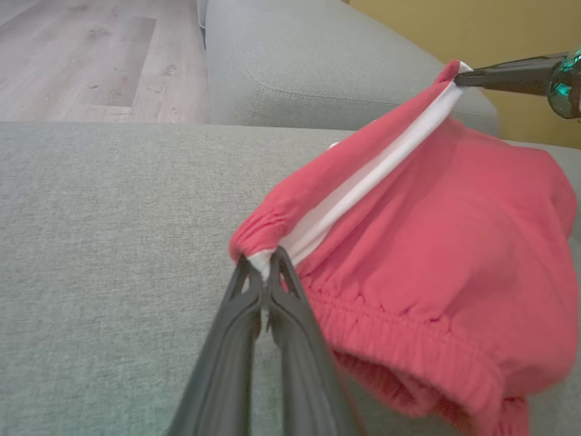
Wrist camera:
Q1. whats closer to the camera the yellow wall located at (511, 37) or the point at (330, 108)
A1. point at (330, 108)

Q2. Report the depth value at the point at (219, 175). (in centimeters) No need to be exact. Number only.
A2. 21

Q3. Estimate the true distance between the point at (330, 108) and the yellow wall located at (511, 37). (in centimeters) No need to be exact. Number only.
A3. 49

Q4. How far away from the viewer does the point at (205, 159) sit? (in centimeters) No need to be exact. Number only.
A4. 23

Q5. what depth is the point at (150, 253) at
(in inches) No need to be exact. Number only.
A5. 6

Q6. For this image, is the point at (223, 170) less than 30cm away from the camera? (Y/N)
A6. Y

